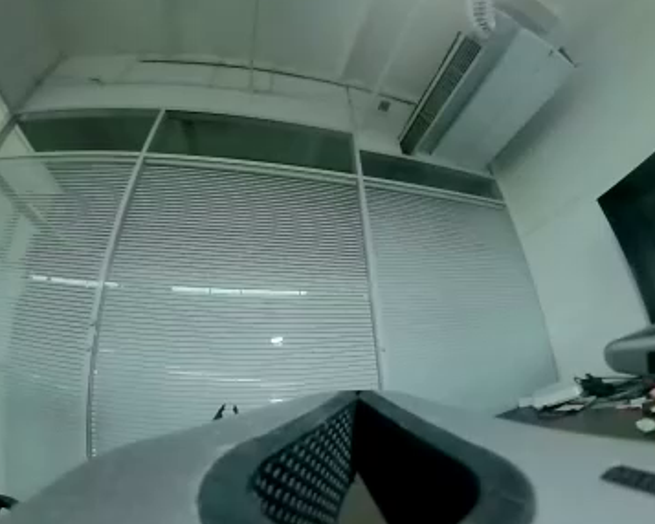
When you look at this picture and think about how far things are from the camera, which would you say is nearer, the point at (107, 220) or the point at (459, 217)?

point at (107, 220)

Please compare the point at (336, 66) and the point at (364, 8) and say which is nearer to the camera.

point at (364, 8)

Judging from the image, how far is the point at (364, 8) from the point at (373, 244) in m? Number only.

1.71

